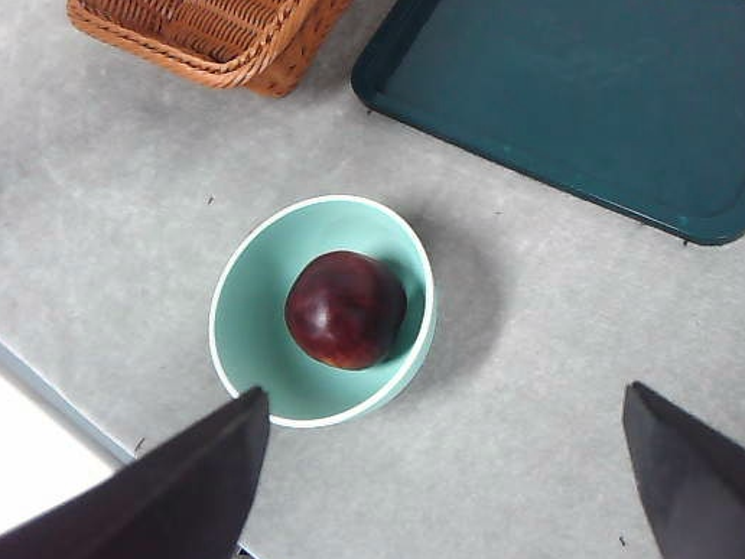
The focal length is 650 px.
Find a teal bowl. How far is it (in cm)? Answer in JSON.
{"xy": [253, 348], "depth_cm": 35.3}
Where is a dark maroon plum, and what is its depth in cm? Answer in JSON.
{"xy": [345, 301], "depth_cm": 32.2}
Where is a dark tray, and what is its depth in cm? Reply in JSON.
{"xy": [647, 84], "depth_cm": 38.0}
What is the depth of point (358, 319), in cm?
32.2
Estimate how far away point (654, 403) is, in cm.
10.9
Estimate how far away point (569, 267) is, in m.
0.357
